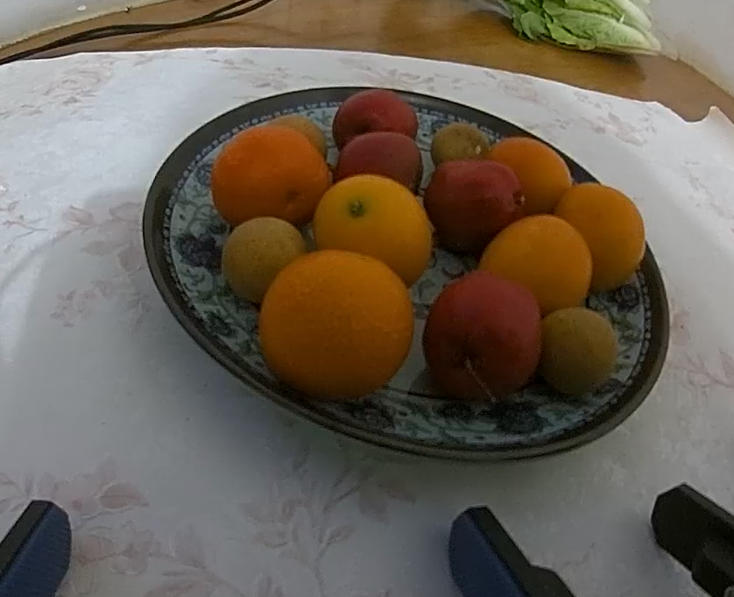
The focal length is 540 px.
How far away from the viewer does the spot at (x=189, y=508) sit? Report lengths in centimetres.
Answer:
It's about 11.1 centimetres away.
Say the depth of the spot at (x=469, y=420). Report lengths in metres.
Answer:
I'd estimate 0.131 metres.
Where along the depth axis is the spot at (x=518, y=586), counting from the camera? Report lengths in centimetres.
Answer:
Looks like 8.0 centimetres.
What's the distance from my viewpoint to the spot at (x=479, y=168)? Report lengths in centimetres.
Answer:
About 16.6 centimetres from the camera.
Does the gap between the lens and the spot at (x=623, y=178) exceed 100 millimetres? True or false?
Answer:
True
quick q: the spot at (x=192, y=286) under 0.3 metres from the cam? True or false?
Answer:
True
